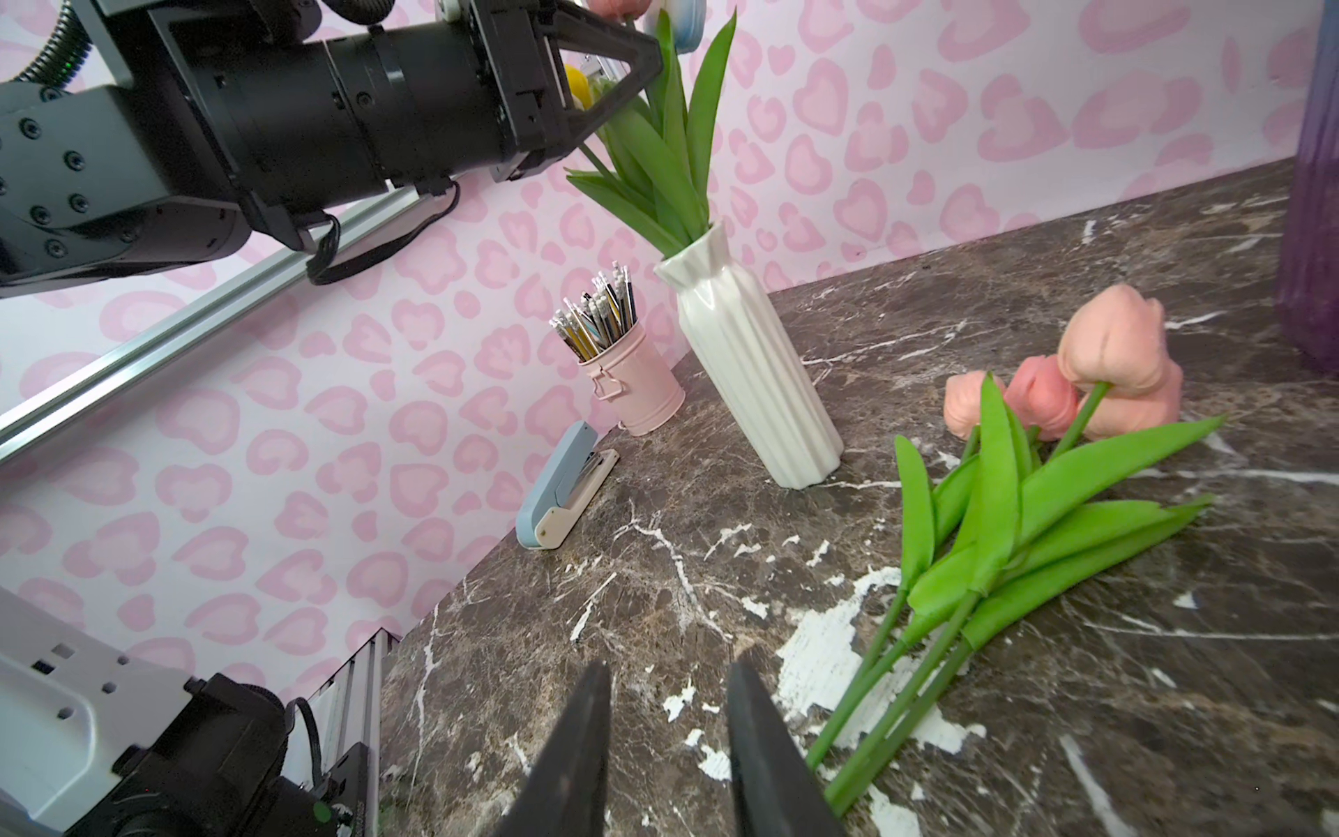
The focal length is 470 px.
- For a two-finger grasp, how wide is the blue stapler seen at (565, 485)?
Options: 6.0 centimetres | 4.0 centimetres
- 6.0 centimetres
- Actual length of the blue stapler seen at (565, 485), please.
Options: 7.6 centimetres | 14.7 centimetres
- 14.7 centimetres
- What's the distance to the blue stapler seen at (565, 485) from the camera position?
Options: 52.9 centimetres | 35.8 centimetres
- 52.9 centimetres
